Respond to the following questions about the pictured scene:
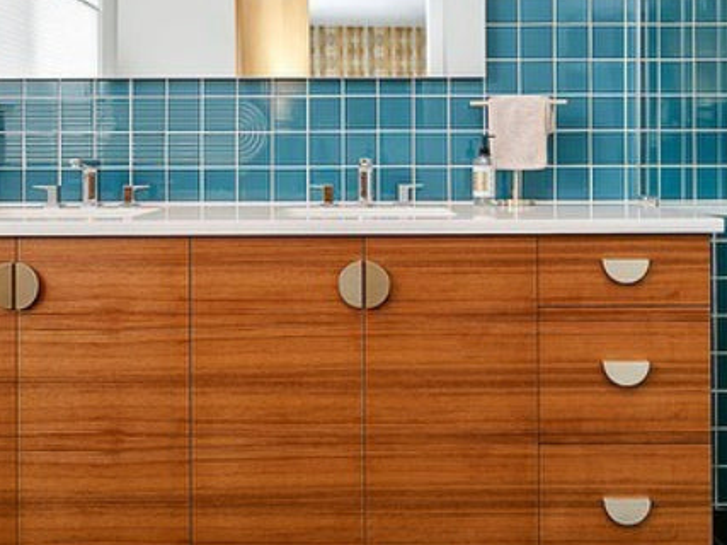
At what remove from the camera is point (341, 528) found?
2.10m

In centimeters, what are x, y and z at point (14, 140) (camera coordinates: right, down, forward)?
(-95, -36, 263)

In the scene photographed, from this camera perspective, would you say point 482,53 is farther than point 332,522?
Yes

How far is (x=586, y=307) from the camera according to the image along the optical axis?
205 centimetres

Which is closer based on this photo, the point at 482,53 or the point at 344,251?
the point at 344,251

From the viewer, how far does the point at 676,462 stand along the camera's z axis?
2.08m

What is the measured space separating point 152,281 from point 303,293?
31cm

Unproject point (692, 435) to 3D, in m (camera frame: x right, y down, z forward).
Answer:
(0.68, 0.33, 2.08)

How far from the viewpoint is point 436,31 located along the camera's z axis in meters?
2.58

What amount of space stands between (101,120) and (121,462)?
100cm

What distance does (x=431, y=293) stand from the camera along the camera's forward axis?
2.05m

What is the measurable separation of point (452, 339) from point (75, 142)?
4.03 feet

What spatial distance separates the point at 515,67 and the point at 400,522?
123 cm

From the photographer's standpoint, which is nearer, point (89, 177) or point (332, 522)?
point (332, 522)

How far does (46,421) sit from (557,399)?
41.6 inches

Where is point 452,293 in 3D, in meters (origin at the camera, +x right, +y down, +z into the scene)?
(0.18, 0.04, 2.05)

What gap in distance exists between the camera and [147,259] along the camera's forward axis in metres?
2.04

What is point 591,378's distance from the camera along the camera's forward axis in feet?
6.78

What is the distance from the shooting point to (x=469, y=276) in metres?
2.05

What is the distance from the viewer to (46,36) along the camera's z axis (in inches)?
101

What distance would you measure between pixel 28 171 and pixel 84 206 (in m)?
0.23
